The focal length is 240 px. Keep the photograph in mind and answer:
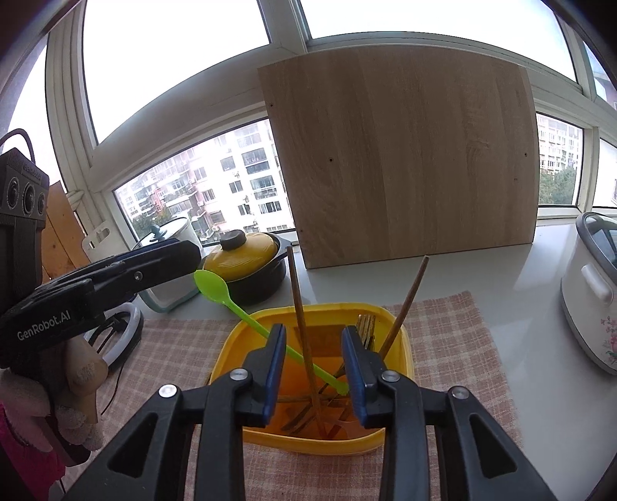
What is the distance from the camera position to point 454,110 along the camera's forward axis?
11.35 inches

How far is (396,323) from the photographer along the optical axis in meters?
0.16

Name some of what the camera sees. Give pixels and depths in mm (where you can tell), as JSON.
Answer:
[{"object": "pink checked cloth", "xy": [455, 328], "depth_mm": 290}, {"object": "yellow utensil tub", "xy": [235, 339], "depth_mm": 193}, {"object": "wooden board", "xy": [405, 155], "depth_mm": 350}, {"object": "white rice cooker", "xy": [590, 290]}, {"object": "fork", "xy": [365, 328], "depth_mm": 181}, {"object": "green plastic spoon", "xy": [216, 286]}]

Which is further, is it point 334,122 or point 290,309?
point 334,122

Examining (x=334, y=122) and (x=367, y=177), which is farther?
(x=367, y=177)

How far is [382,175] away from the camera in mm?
375

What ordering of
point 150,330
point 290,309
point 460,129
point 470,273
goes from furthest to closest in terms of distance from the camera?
point 150,330, point 470,273, point 460,129, point 290,309

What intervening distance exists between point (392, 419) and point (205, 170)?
2.033ft

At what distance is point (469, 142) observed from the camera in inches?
12.24

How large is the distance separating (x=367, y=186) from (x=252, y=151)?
280mm

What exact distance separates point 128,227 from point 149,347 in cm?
47.4

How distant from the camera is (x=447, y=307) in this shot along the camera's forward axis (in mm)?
322

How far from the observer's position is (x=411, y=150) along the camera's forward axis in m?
0.34

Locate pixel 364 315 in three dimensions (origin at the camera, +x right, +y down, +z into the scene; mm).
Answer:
(44, 38, 187)

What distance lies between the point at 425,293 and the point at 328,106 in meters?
0.35

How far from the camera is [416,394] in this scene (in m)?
0.07

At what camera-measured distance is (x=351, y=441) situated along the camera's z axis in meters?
0.10

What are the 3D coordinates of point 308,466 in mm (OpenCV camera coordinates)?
(-3, 218, 192)
